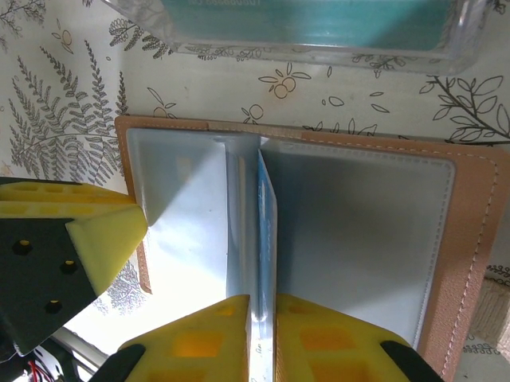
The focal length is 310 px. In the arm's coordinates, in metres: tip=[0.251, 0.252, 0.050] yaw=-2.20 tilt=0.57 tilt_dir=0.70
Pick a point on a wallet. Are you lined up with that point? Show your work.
Wallet: at (374, 228)
Going straight down, the gripper lands at: (307, 257)
Gap right in the picture: about 0.023 m
Gap up in the picture: about 0.018 m
Picture right, in the arm's axes = (cos(yaw), sin(yaw)) = (cos(-2.20), sin(-2.20)) = (-0.589, -0.808)
Picture up, in the arm's axes = (-sin(yaw), cos(yaw)) = (0.808, -0.589)
Move = gap right * picture right + gap up * picture up = 0.023 * (-0.589, -0.808) + 0.018 * (0.808, -0.589) = (0.001, -0.029) m
Goal = tip + move = (0.251, 0.252) + (0.001, -0.029) = (0.252, 0.223) m
Distance to move = sqrt(0.001^2 + (-0.029)^2) = 0.029 m
Lined up (within 0.02 m)? 0.029 >= 0.02, so no
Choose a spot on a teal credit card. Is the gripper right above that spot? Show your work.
Teal credit card: at (401, 24)
Going straight down, the gripper lands at: (307, 257)
Gap right in the picture: about 0.026 m
Gap up in the picture: about 0.078 m
Picture right, in the arm's axes = (cos(yaw), sin(yaw)) = (cos(-2.20), sin(-2.20)) = (-0.589, -0.808)
Picture up, in the arm's axes = (-sin(yaw), cos(yaw)) = (0.808, -0.589)
Move = gap right * picture right + gap up * picture up = 0.026 * (-0.589, -0.808) + 0.078 * (0.808, -0.589) = (0.048, -0.067) m
Goal = tip + move = (0.251, 0.252) + (0.048, -0.067) = (0.299, 0.185) m
Distance to move = sqrt(0.048^2 + (-0.067)^2) = 0.082 m
Lined up (within 0.02 m)? 0.082 >= 0.02, so no
